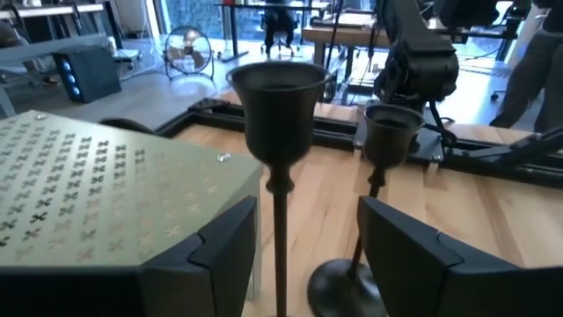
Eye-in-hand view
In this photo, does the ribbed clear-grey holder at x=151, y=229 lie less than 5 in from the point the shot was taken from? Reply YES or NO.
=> The camera can't see the ribbed clear-grey holder from here.
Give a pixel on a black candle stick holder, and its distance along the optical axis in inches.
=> x=277, y=115, 3.5 in
